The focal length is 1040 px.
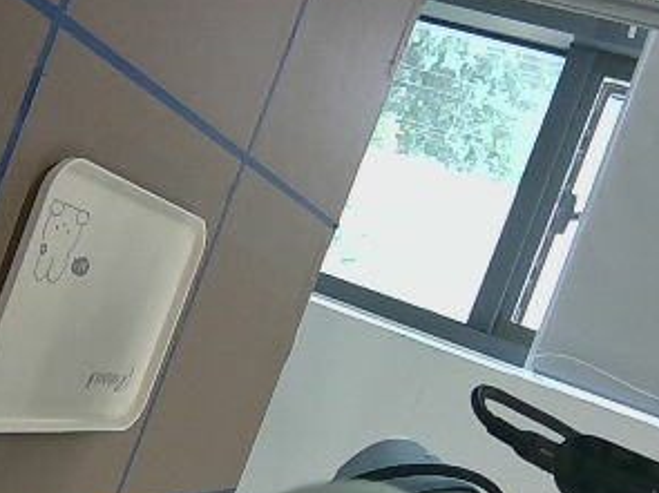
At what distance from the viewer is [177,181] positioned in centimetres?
95.1

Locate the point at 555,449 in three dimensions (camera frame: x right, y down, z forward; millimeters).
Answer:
(82, 75, 391)

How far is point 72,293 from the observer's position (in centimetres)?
83.0

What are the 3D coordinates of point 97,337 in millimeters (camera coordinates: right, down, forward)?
(-204, 81, 897)

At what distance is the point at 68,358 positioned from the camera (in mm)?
860

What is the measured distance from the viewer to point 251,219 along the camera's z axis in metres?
1.145

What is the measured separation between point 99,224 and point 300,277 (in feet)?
1.823

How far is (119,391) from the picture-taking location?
974 mm

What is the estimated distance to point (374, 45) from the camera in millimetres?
1339

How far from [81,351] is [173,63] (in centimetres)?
25.9

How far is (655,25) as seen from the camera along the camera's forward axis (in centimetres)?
141.2

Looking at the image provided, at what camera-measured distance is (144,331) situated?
0.980m

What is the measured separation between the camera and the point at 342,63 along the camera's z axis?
1.256 meters

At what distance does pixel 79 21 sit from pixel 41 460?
0.385m

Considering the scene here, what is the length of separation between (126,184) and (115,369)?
200mm

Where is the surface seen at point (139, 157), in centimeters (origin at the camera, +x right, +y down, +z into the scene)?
(-16.0, -7.6, 87.0)
